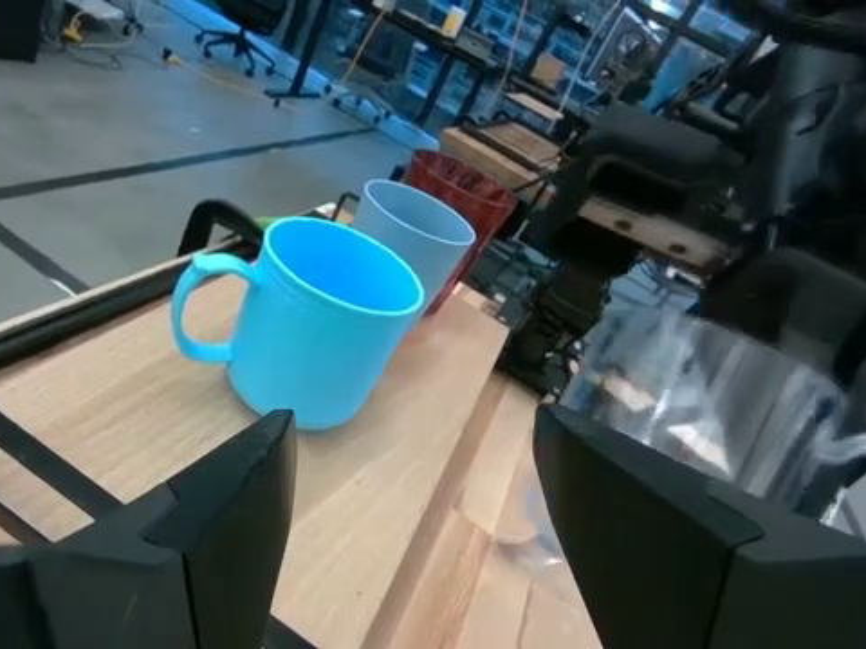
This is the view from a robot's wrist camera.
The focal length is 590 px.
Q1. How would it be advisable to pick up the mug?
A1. It would be advisable to grasp it gently by its handle or by its rim and keep it upright while lifting.

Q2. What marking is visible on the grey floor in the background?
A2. Dark straight lines run across the grey floor.

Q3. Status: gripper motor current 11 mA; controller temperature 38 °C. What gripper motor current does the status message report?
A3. The status message reports a gripper motor current of 11 mA.

Q4. Tell me whether the light-blue mug at <320, 325> is left or right of the end effector.
A4. left

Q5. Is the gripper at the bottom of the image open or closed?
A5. It is open.

